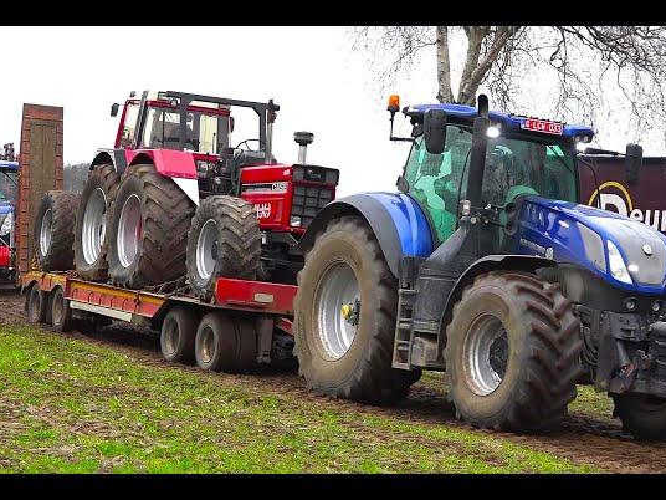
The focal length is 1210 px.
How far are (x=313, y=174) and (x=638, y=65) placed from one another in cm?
845

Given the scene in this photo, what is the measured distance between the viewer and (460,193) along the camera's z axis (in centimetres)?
1024

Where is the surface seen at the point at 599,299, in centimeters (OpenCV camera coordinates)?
(201, 37, 915)

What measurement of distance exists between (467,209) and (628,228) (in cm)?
130

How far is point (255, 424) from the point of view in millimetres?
8539

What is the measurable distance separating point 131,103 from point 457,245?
23.1 feet

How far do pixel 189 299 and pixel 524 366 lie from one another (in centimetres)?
531

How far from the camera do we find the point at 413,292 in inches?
396

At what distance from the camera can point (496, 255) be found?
9486 millimetres

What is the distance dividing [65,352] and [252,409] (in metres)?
4.00

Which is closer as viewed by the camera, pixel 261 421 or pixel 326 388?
pixel 261 421

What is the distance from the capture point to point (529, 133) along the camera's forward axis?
34.1 ft

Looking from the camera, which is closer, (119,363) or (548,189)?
(548,189)

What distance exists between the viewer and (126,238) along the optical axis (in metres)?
15.0

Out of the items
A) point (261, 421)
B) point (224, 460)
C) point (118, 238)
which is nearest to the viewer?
point (224, 460)

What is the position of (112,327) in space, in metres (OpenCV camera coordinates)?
(-3.21, 1.13, 17.67)

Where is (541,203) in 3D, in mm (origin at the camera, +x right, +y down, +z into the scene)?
(1682, -377, 9806)

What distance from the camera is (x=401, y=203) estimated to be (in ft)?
34.8

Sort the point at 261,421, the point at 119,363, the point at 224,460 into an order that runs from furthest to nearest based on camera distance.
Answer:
the point at 119,363 → the point at 261,421 → the point at 224,460

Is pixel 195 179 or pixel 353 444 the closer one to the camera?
pixel 353 444

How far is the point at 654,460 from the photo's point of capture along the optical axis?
8440 millimetres

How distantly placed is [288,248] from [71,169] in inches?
933

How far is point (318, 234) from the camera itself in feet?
37.9
